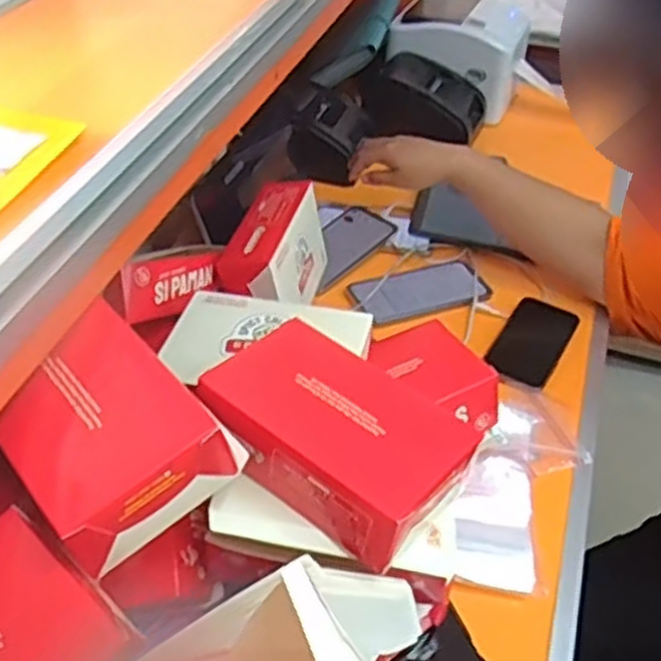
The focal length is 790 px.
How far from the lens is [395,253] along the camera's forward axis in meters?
1.03

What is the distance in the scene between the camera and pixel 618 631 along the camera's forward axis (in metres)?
1.15

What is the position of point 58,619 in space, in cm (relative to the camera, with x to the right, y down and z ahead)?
(-15.7, 16.6, 44.3)

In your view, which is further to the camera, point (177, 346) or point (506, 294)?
point (506, 294)

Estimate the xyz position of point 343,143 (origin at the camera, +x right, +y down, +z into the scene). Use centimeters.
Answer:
(1.8, -26.5, 112.9)

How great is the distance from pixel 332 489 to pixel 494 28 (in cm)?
96.4

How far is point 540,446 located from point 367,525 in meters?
0.35

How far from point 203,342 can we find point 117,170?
191mm

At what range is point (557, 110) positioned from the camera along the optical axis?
4.262 ft

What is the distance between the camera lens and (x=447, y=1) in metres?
1.36

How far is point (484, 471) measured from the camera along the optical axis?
0.76 metres

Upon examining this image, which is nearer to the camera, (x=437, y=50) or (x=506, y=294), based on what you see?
(x=506, y=294)

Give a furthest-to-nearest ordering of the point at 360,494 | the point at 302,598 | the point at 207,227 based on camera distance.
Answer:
the point at 207,227
the point at 360,494
the point at 302,598

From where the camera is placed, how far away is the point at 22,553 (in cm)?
45.4

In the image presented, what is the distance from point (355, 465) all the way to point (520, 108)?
37.70 inches

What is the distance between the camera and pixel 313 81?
47.42 inches

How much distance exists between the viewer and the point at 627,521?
1152 mm

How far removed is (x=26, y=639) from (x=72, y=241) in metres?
0.25

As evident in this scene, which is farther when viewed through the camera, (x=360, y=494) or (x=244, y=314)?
(x=244, y=314)

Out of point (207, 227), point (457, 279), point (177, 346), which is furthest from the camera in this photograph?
point (457, 279)

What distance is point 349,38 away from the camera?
1239 mm

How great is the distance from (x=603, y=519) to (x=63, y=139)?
929 mm

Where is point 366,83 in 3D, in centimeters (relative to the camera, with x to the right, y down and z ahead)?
(5.6, -39.3, 127.1)
